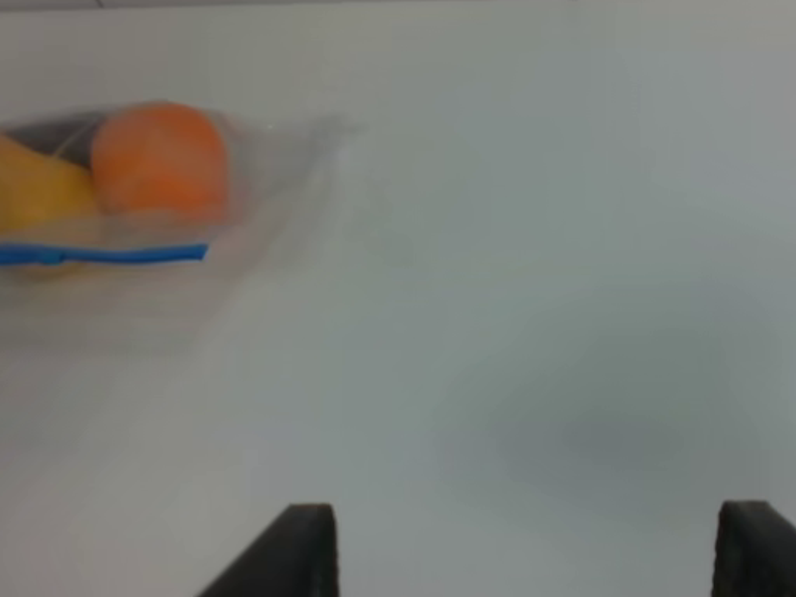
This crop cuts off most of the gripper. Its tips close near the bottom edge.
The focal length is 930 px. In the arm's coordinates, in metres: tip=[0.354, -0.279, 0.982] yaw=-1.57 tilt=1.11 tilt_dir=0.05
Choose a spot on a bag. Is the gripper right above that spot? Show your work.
Bag: at (140, 185)
Going straight down, the gripper lands: below the picture
Gap right in the picture ≈ -0.209 m
Gap up in the picture ≈ 0.333 m
Picture right, in the arm's axes = (cos(yaw), sin(yaw)) = (cos(-1.57), sin(-1.57)) = (0.001, -1.000)
Picture up, in the arm's axes = (-sin(yaw), cos(yaw)) = (1.000, 0.001)
Move = gap right × picture right + gap up × picture up = -0.209 × (0.001, -1.000) + 0.333 × (1.000, 0.001) = (0.333, 0.209) m
Target = tip + move = (0.354, -0.279) + (0.333, 0.209) = (0.687, -0.070) m
Length of the move = √(0.333² + 0.209²) = 0.393 m
Lined up (within 0.02 m)? 0.393 ≥ 0.02, so no
